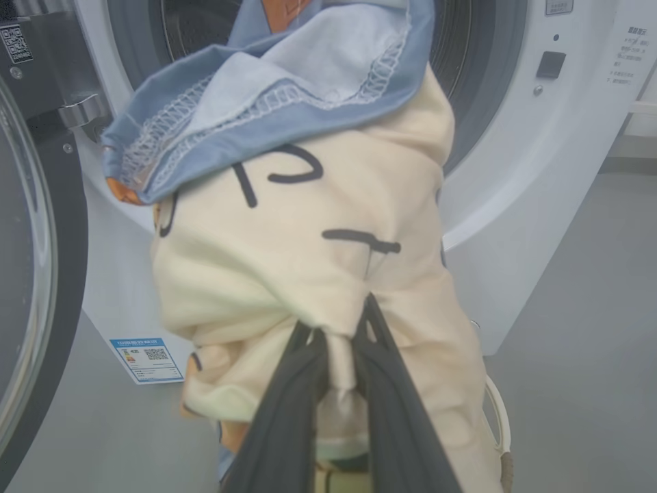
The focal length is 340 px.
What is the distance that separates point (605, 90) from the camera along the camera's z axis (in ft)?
0.934

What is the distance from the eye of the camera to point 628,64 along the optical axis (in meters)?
0.271

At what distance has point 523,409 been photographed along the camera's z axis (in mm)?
493

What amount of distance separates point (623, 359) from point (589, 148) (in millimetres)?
462

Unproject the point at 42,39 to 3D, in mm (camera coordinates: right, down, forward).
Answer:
(-192, -139, 223)

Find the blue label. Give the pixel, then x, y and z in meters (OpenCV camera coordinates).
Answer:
(146, 359), at (-0.245, 0.154, 0.467)

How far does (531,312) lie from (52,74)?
2.507 ft

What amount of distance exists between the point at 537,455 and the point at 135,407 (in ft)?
1.875

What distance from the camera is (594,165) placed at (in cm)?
33.4

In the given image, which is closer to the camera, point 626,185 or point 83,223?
point 83,223

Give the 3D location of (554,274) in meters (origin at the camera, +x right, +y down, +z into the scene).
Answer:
(0.516, 0.066, 0.733)

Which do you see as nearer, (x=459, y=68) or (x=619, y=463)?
(x=459, y=68)

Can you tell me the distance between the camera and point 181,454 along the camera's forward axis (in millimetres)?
450

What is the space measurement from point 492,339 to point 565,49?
421mm

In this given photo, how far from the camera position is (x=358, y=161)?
0.107 metres

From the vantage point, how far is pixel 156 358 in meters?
0.467

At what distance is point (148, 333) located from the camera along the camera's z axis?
1.419 ft
